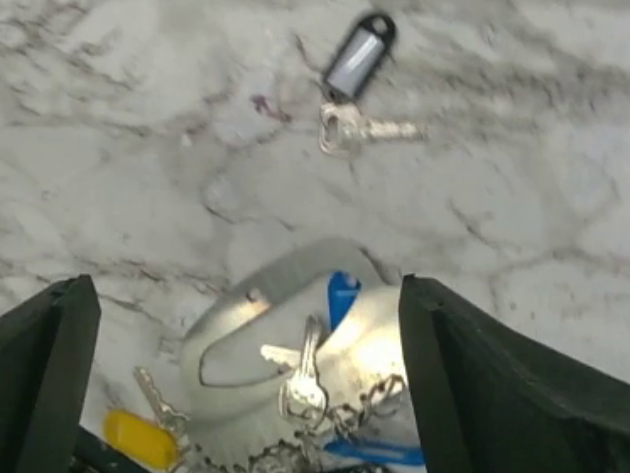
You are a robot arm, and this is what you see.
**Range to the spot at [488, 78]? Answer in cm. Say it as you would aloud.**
Thirty centimetres.

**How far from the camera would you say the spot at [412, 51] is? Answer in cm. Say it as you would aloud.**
Thirty-one centimetres.

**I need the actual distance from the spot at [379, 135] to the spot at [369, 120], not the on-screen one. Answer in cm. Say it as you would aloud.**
One centimetre.

